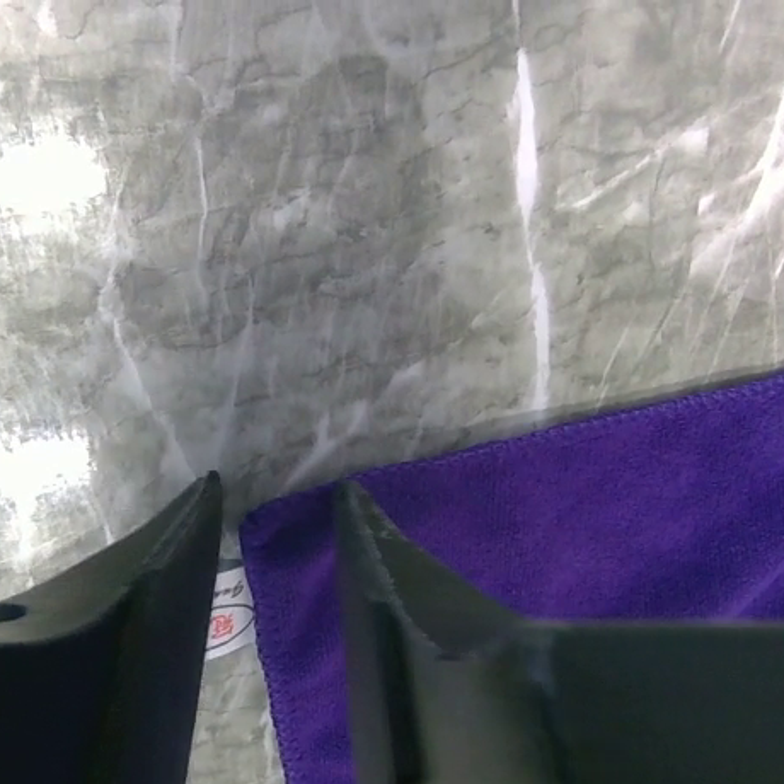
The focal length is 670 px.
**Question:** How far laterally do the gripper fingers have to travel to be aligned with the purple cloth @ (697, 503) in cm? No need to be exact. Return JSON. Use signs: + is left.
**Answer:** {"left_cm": -11}

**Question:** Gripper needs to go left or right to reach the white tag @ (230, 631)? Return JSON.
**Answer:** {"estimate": "left"}

